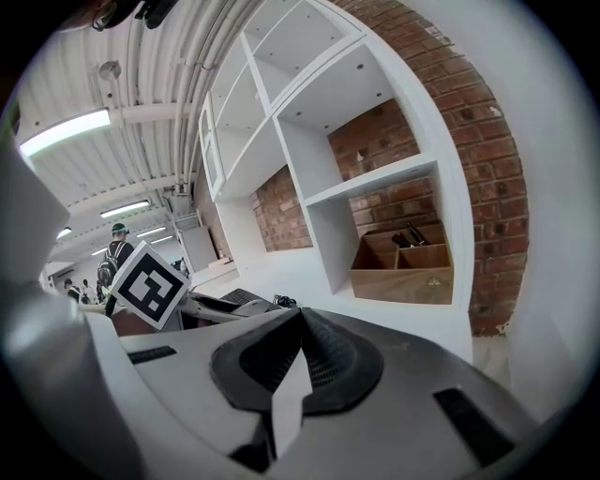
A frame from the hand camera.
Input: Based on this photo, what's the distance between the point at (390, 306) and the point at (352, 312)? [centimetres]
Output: ~7.6 centimetres
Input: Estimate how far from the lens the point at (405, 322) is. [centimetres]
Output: 18.8 centimetres or so.
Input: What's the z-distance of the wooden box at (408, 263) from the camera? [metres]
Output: Estimated at 0.244 metres.
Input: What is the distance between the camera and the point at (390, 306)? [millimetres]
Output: Roughly 234 millimetres.
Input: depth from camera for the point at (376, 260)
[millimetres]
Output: The camera is 346 millimetres from the point at (376, 260).
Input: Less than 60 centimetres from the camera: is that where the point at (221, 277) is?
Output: nope
